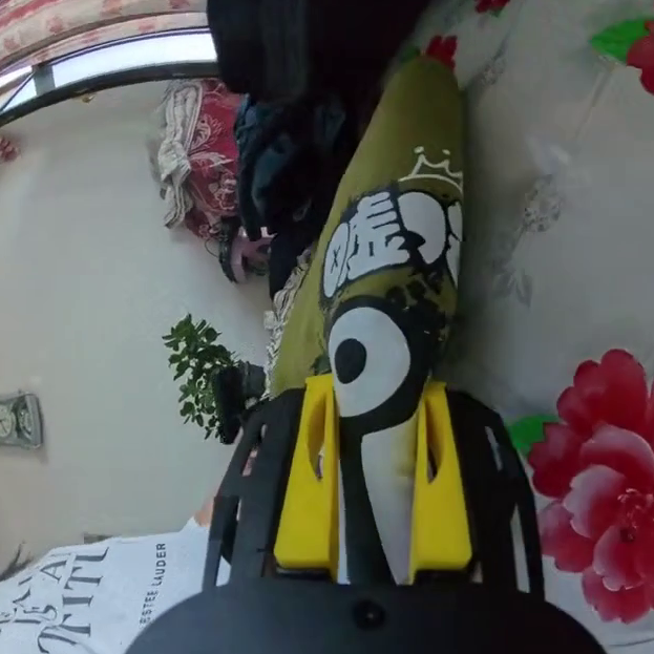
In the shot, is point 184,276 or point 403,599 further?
point 184,276

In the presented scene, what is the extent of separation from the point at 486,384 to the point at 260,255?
1351 millimetres

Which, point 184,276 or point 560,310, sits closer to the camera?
point 560,310

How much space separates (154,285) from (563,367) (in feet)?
5.980

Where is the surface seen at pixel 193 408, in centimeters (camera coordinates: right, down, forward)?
(-52.9, 29.9, 107.4)

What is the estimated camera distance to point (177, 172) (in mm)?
1158

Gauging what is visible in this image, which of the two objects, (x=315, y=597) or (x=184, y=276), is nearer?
(x=315, y=597)

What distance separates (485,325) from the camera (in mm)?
194

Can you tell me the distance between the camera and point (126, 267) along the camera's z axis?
152.0 centimetres

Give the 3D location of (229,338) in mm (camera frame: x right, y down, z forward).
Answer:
(-541, 51, 1612)

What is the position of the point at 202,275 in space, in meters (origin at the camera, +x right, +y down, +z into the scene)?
(-0.703, -0.306, 1.620)

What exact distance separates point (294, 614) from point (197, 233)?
1838 millimetres

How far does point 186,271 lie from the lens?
160.2cm

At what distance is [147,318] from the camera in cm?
152.6

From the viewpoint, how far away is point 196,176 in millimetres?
1199

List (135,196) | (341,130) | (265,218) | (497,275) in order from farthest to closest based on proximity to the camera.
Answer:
(135,196) → (265,218) → (341,130) → (497,275)

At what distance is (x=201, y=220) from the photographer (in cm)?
152.5

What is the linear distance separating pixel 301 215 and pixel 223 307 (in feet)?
3.380

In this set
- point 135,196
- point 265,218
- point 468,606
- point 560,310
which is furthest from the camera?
point 135,196

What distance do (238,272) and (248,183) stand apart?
0.942m

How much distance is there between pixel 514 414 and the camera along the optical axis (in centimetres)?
16.3

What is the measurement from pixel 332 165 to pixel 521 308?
0.559 meters

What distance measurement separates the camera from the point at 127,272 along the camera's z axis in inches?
59.82
